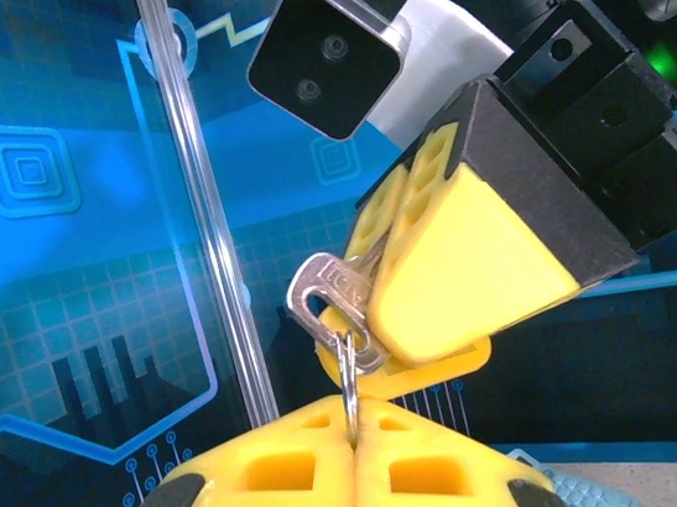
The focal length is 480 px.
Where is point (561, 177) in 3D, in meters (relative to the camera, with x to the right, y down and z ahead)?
(0.055, -0.019, 0.116)

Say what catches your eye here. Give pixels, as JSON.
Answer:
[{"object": "key", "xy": [327, 293]}, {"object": "keyring", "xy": [349, 381]}]

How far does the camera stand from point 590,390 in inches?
25.46

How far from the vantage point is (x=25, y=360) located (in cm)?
56.5

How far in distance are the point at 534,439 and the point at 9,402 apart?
678 mm

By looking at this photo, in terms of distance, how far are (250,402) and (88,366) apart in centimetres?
31.2

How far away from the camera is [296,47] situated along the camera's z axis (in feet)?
0.50

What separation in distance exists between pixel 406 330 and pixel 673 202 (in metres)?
0.08

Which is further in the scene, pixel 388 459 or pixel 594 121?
pixel 594 121

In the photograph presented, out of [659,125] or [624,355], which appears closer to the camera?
[659,125]

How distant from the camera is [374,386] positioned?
0.388 ft

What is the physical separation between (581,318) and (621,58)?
58.8 cm

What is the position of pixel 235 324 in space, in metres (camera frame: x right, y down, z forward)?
(-0.181, 0.125, 0.853)

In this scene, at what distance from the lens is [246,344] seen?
33.76 inches

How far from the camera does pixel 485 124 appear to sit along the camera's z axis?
11.2 cm

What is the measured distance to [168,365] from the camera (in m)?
0.74

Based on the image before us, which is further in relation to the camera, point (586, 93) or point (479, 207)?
point (586, 93)

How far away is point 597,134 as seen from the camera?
12.8 centimetres
